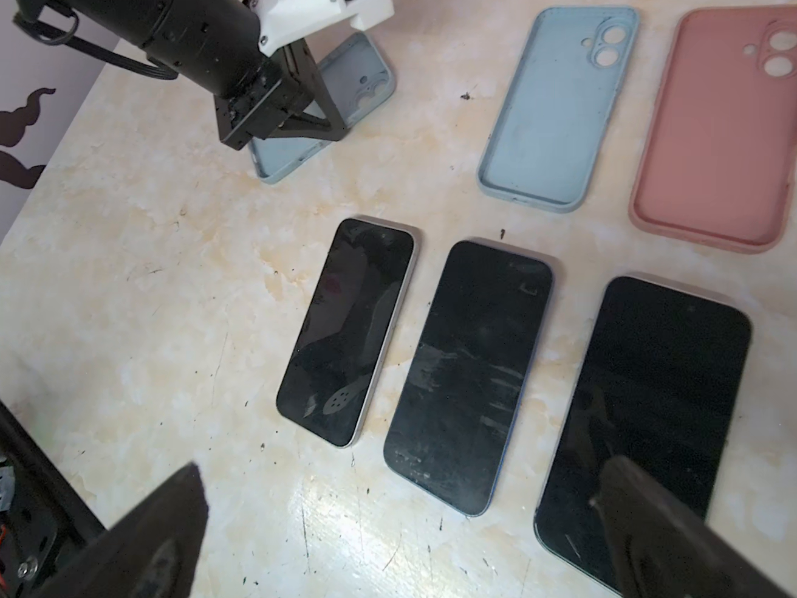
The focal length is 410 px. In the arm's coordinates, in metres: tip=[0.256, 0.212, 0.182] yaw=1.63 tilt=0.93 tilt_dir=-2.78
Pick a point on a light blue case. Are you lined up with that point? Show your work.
Light blue case: pixel (538, 160)
Going straight down, the gripper lands at: (511, 461)
Offset right in the image ≈ 0.037 m
Offset up in the image ≈ 0.180 m
Image right, in the arm's axes = (cos(yaw), sin(yaw)) = (cos(1.63), sin(1.63)) = (-0.059, 0.998)
Image up, in the arm's axes = (-sin(yaw), cos(yaw)) = (-0.998, -0.059)
Move = offset right × image right + offset up × image up = 0.037 × (-0.059, 0.998) + 0.180 × (-0.998, -0.059) = (-0.182, 0.026) m
New position = tip + move = (0.256, 0.212) + (-0.182, 0.026) = (0.074, 0.238) m
Distance to move = √((-0.182)² + 0.026²) = 0.184 m
Lined up (within 0.02 m)? 0.184 ≥ 0.02, so no
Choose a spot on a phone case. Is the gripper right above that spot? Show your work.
Phone case: pixel (712, 188)
Going straight down, the gripper lands at: (511, 461)
Offset right in the image ≈ 0.131 m
Offset up in the image ≈ 0.139 m
Image right, in the arm's axes = (cos(yaw), sin(yaw)) = (cos(1.63), sin(1.63)) = (-0.059, 0.998)
Image up, in the arm's axes = (-sin(yaw), cos(yaw)) = (-0.998, -0.059)
Move = offset right × image right + offset up × image up = 0.131 × (-0.059, 0.998) + 0.139 × (-0.998, -0.059) = (-0.146, 0.123) m
New position = tip + move = (0.256, 0.212) + (-0.146, 0.123) = (0.110, 0.335) m
Distance to move = √((-0.146)² + 0.123²) = 0.191 m
Lined up (within 0.02 m)? 0.191 ≥ 0.02, so no
